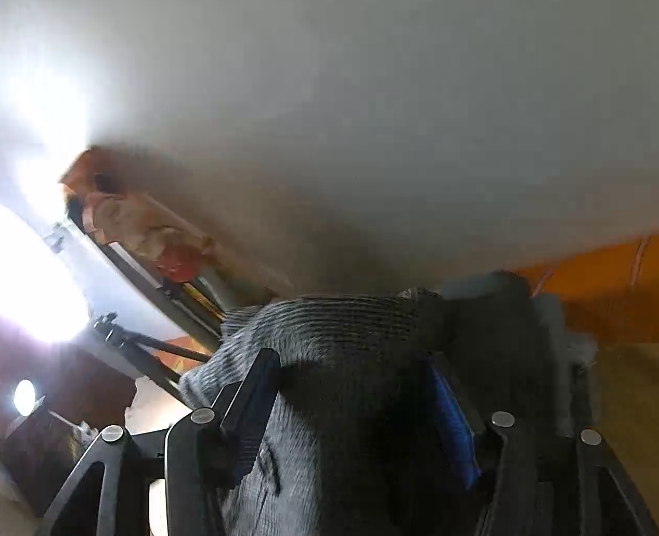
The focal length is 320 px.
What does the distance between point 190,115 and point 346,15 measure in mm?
119

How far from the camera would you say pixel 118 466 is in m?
0.051

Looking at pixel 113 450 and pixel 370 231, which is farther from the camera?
pixel 370 231

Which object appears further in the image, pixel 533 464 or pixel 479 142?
pixel 479 142

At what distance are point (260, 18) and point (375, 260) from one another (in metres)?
0.183

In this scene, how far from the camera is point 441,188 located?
0.558ft

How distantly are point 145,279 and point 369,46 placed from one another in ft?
0.820

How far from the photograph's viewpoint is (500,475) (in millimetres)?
49

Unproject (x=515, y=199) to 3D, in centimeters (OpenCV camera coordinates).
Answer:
(10.5, -3.9, 15.7)

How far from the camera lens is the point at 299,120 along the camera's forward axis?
0.162 metres

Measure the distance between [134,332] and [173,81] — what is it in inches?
13.79

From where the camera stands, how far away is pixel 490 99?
118 millimetres

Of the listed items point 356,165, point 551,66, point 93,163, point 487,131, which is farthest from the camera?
point 93,163

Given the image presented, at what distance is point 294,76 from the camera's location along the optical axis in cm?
13.9

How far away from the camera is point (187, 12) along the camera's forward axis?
11.6 centimetres

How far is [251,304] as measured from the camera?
283 millimetres

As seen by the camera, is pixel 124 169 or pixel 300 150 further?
pixel 124 169

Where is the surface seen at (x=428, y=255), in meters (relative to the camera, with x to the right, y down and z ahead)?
(0.070, -0.009, 0.220)

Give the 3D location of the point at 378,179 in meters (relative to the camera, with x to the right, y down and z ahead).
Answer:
(0.028, -0.051, 0.180)

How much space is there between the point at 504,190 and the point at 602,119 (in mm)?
71

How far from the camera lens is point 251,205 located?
0.233 m

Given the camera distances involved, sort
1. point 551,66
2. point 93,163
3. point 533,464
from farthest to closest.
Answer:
point 93,163, point 551,66, point 533,464
